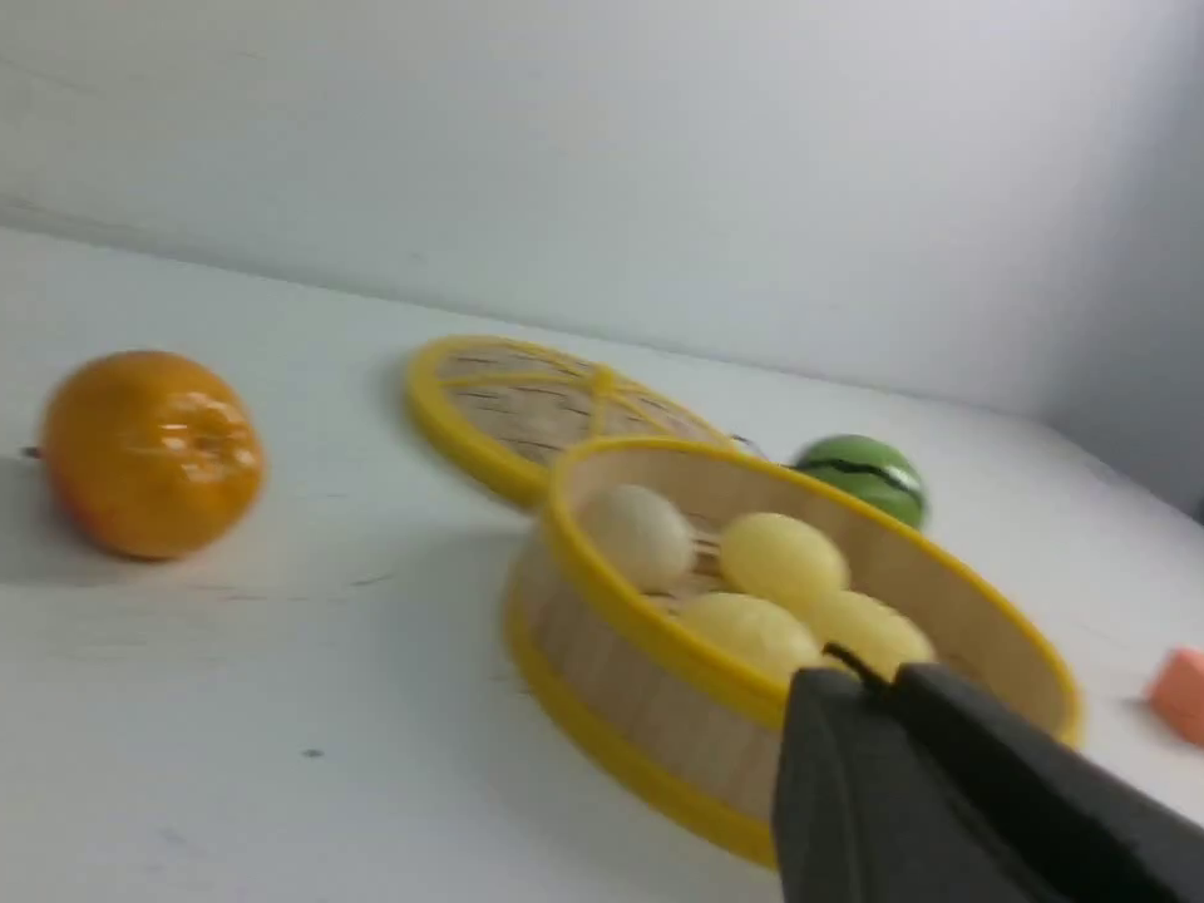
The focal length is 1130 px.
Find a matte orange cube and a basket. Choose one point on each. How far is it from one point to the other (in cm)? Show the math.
Matte orange cube: pixel (1188, 697), depth ≈ 58.9 cm
Basket: pixel (664, 706), depth ≈ 38.1 cm
Gap in the image plane ≈ 31.6 cm
Depth gap = 58.9 - 38.1 = 20.8 cm
Total distance = √(gap in the image plane² + depth gap²) = √(31.6² + 20.8²) = 37.8 cm
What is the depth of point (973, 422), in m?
0.997
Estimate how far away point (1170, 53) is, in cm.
91.3
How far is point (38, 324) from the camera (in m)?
0.580
